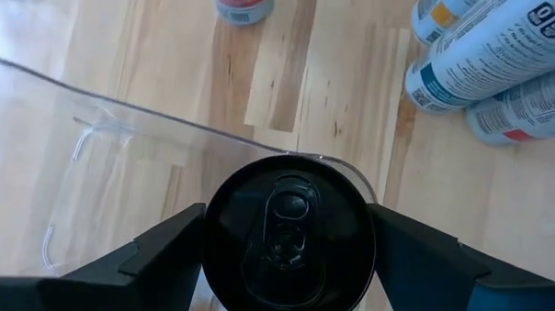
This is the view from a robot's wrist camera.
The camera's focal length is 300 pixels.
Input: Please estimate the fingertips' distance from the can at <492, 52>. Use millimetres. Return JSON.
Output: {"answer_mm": 153}
